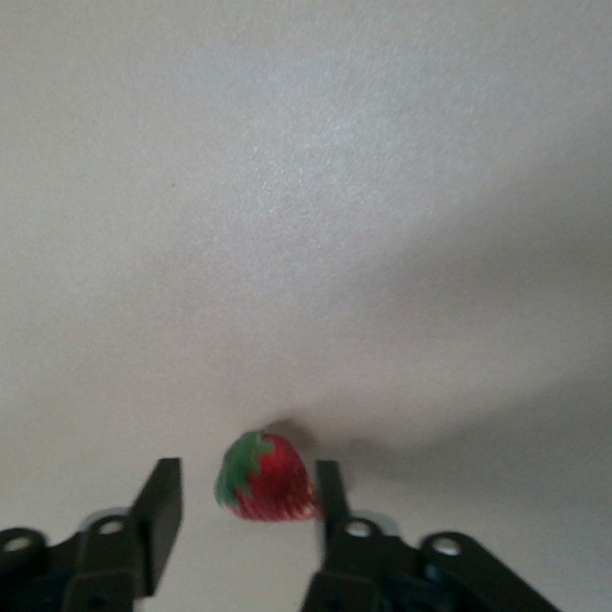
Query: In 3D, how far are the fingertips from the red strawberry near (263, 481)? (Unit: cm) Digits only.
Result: 0.6
